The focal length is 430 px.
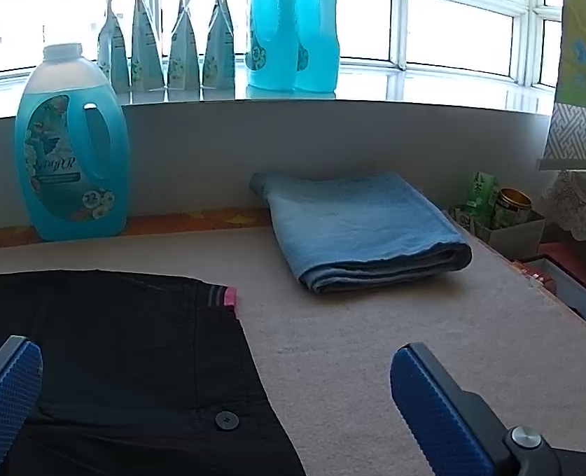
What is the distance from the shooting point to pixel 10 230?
1.925 feet

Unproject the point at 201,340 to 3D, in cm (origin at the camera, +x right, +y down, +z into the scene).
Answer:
(-8.5, 9.8, 39.8)

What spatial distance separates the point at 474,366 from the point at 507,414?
6.9cm

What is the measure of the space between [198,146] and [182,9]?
0.916ft

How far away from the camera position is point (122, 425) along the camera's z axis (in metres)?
0.273

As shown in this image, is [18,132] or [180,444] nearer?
[180,444]

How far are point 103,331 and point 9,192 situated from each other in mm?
355

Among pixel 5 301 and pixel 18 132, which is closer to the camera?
pixel 5 301

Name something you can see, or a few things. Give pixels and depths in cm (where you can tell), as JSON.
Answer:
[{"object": "bare mat", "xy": [421, 333]}, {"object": "pants", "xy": [99, 396], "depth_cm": 31.5}, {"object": "windowsill", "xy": [291, 106], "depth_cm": 66.8}, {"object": "folded blue towel", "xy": [358, 228], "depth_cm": 58.5}]

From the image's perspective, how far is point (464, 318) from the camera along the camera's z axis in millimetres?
479

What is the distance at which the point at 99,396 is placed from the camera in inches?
12.38

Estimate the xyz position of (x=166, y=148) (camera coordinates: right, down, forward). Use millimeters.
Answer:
(-192, -138, 634)

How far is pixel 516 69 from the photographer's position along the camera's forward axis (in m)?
1.687

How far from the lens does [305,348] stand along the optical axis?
1.358 ft

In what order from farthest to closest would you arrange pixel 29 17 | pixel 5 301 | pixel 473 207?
pixel 29 17
pixel 473 207
pixel 5 301

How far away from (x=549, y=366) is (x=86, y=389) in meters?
0.469

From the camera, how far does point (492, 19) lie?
1576 mm

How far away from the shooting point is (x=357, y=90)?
0.793m
